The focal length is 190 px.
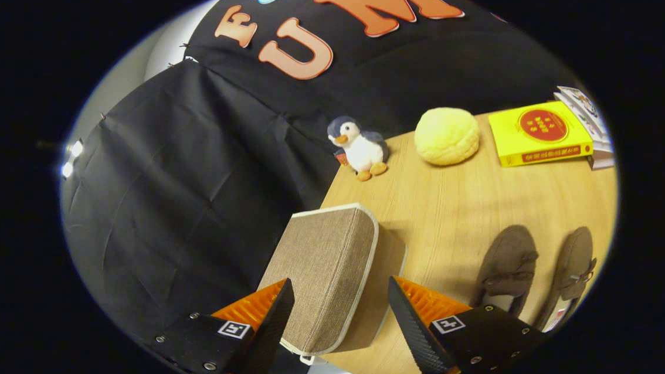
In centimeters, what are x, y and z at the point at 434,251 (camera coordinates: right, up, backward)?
(19.3, -13.7, -30.7)

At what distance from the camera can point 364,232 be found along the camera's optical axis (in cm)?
26.3

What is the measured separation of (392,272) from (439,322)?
0.878ft

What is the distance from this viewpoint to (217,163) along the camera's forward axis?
0.813 m

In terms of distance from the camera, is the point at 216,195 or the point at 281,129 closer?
the point at 216,195

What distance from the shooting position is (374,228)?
28.1cm

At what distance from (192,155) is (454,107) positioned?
110.5 centimetres

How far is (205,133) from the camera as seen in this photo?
79.4 cm

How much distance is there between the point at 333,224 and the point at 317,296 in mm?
121

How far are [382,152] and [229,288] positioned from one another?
0.916m

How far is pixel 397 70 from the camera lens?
0.494 meters

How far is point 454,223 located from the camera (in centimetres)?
31.4

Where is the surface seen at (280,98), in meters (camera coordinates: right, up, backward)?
(-0.271, 0.530, -0.872)

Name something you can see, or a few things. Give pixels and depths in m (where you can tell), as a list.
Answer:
- storage box (325, 271): 0.228 m
- round yellow cushion (446, 136): 0.350 m
- stuffed penguin (360, 145): 0.562 m
- yellow book (539, 133)
- tabletop (462, 218): 0.305 m

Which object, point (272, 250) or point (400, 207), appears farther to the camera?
point (272, 250)

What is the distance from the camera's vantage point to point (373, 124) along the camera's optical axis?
77.7 centimetres

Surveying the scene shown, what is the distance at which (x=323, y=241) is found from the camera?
0.891 feet

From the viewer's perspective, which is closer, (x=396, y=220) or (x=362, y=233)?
(x=362, y=233)
